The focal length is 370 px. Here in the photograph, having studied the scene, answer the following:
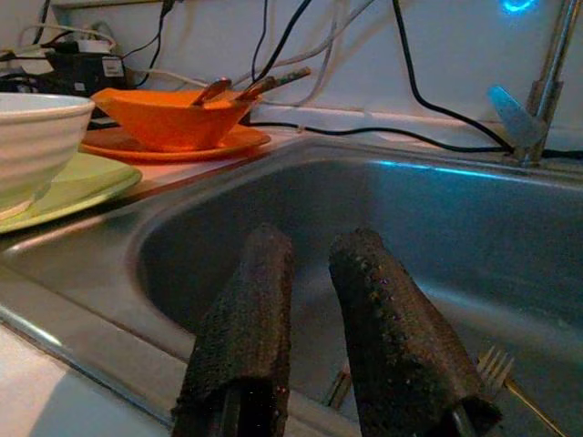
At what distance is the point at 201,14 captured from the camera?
0.582 metres

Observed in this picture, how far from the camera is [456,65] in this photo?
44.0 cm

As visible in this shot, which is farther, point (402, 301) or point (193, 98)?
point (193, 98)

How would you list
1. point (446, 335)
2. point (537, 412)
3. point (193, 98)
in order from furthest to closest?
point (193, 98) → point (537, 412) → point (446, 335)

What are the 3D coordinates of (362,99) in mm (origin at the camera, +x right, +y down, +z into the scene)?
(100, -163, 514)

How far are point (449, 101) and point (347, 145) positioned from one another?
14.0 centimetres

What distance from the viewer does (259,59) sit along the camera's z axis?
55.1cm

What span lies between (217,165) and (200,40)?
0.327m

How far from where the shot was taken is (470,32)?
422 mm

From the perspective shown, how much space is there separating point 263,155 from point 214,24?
0.968 feet

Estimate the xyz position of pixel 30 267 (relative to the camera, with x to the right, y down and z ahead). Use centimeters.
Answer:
(-13.3, 2.7, 18.5)

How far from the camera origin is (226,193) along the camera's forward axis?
1.063 ft

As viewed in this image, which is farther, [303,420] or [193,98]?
[193,98]

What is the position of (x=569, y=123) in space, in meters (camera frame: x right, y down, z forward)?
(0.324, -0.106, 0.421)

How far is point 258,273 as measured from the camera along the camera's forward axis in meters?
0.075

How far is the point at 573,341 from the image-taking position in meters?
0.371

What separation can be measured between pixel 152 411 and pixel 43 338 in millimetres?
62

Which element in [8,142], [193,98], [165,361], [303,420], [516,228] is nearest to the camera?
[303,420]

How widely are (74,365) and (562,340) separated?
1.447 feet

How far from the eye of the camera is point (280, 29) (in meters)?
0.519

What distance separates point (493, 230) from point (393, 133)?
184 mm

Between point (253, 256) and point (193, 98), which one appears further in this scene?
point (193, 98)

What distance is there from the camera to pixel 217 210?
31.1 centimetres
